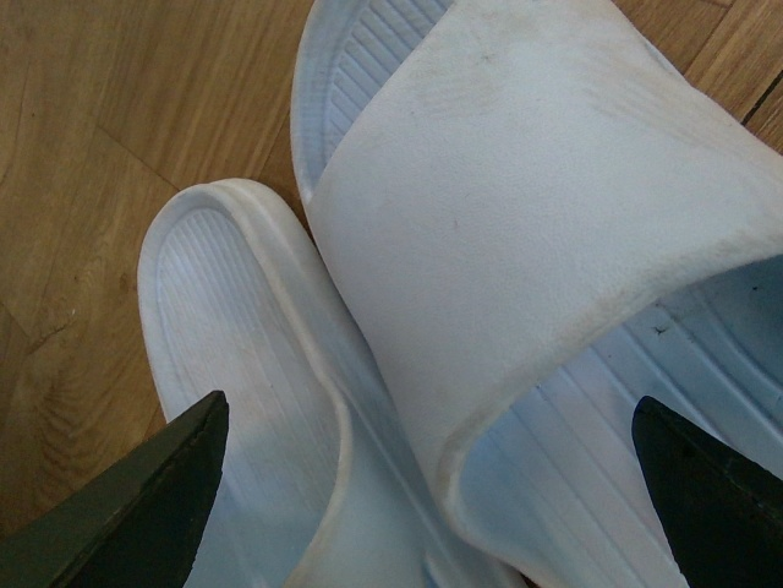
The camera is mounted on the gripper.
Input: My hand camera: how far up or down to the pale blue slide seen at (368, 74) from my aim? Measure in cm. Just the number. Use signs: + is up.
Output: +5.6
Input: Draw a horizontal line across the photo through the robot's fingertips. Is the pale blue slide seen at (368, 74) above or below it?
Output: above
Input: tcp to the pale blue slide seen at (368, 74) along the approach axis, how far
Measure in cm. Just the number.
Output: 7.9
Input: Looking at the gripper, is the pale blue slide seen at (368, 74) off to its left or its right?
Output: left
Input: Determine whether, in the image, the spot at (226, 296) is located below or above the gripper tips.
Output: above
